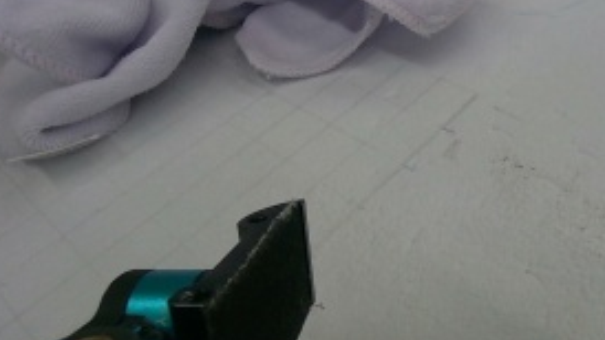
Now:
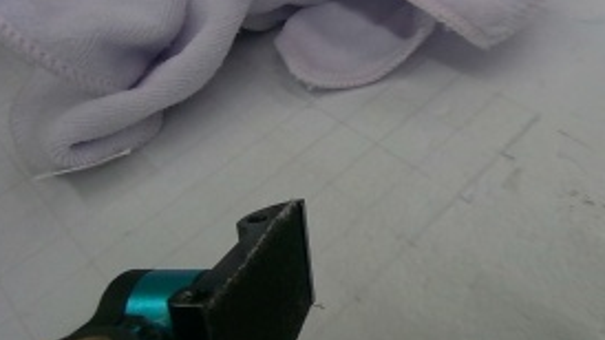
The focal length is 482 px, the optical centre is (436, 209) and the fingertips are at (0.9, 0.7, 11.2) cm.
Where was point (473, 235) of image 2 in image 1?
[416, 197]
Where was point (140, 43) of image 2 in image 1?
[106, 35]
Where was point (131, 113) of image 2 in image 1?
[99, 100]
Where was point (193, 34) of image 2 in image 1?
[156, 27]
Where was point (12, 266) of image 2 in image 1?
out of view
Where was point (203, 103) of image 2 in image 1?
[168, 93]
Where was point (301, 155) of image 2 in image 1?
[260, 136]
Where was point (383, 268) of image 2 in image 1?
[334, 228]
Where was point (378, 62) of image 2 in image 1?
[332, 53]
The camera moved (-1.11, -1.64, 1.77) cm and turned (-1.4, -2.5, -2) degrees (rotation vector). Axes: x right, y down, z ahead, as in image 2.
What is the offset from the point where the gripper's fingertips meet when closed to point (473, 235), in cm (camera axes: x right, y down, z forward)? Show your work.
Match in image 1: (416, 197)
Lens distortion: small
With the camera's turn undone = (416, 197) rotated by (1.4, 2.5, 2) degrees = (438, 185)
Shift in y = 185 - 235 = -50 px
Pixels from centre = 185 - 209 = -24 px
Depth = (focal length · move down - pixels from centre · move ahead) / shift = (482 · (-1.64) - (-24) · 1.77) / (-50) = (-790.48 - (-42.48)) / (-50) = -748 / (-50) = 15.0 cm
Right of the camera = (x - centre x) · depth / focal length = (473 - 436) · 15.0 / 482 = 1.2 cm
Down from the camera = (y - centre y) · depth / focal length = (235 - 209) · 15.0 / 482 = 0.8 cm
Offset = (right, down, depth) - fingertips = (1.2, 0.8, 15.0) - (0.9, 0.7, 11.2) = (0.3, 0.1, 3.8) cm
If I closed now, would that point be between the fingertips? no
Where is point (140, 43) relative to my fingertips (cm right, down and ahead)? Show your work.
Match in image 1: (106, 35)
Lens distortion: small
With the camera's turn undone = (106, 35) rotated by (1.4, 2.5, 2) degrees = (139, 16)
Shift in y = 16 - 43 = -27 px
Pixels from centre = 16 - 209 = -193 px
Depth = (focal length · move down - pixels from centre · move ahead) / shift = (482 · (-1.64) - (-193) · 1.77) / (-27) = (-790.48 - (-341.61)) / (-27) = -448.87 / (-27) = 16.6 cm
Right of the camera = (x - centre x) · depth / focal length = (140 - 436) · 16.6 / 482 = -10.2 cm
Down from the camera = (y - centre y) · depth / focal length = (43 - 209) · 16.6 / 482 = -5.7 cm
Offset = (right, down, depth) - fingertips = (-10.2, -5.7, 16.6) - (0.9, 0.7, 11.2) = (-11.1, -6.4, 5.4) cm
If I closed now, would that point be between the fingertips? no
